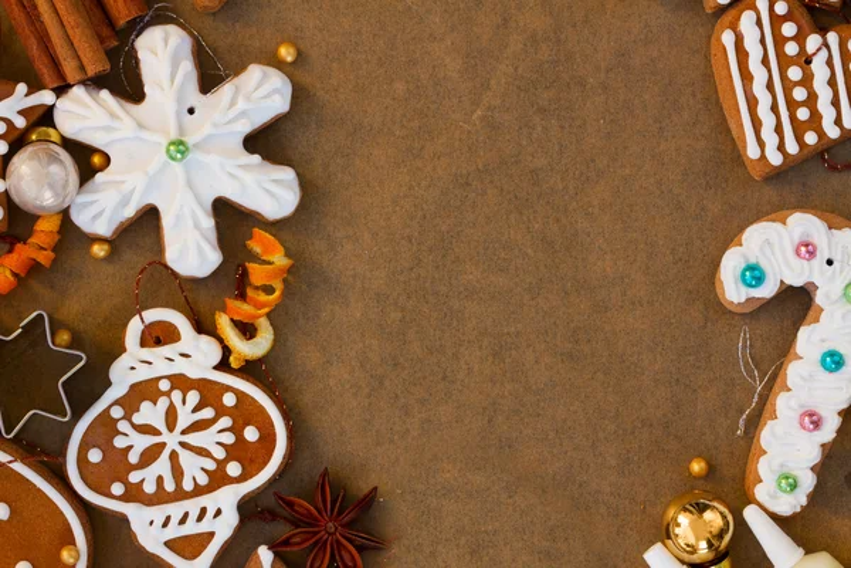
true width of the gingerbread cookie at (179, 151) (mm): 75
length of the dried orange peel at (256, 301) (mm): 41
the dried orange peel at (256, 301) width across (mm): 15
